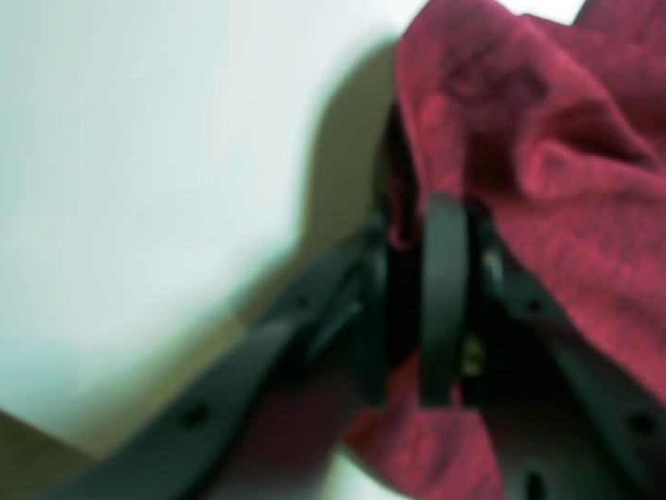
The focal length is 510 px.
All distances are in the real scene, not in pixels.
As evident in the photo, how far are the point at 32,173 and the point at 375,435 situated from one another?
94 mm

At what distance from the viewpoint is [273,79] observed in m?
0.112

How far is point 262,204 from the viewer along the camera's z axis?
11.7cm

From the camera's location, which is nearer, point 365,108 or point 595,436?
point 595,436

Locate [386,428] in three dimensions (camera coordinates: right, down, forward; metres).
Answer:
(0.014, 0.044, 0.124)

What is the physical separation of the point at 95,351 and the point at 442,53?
10.0 centimetres

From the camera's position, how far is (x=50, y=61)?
10.9 cm

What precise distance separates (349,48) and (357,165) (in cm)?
2.5

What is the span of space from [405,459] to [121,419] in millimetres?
68

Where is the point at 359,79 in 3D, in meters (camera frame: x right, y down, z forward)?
(0.006, -0.037, 0.112)

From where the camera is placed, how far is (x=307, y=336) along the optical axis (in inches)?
3.21

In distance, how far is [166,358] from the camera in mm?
122

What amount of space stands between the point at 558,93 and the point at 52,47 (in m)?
0.103

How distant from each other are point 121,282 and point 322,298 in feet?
0.171

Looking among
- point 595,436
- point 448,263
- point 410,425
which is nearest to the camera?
point 595,436

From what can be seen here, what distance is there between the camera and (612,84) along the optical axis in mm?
114

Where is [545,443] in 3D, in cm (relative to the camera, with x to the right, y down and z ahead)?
(3.2, 2.9, 7.1)

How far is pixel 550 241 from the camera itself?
0.117 m

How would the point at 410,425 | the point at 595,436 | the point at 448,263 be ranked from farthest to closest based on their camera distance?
1. the point at 410,425
2. the point at 448,263
3. the point at 595,436

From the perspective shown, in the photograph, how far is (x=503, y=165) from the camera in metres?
0.114

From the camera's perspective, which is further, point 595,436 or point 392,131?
point 392,131

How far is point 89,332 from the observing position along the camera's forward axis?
12.0cm

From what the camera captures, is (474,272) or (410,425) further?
(410,425)
